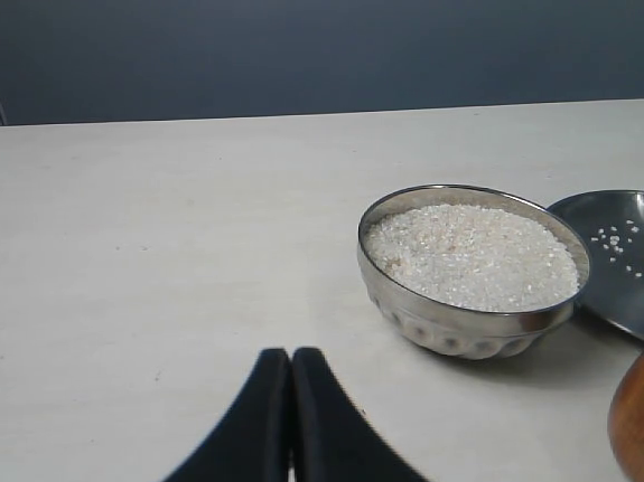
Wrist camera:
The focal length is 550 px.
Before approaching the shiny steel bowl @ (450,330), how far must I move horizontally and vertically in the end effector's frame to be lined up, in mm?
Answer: right 86 mm; down 73 mm
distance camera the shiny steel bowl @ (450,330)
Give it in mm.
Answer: 291 mm
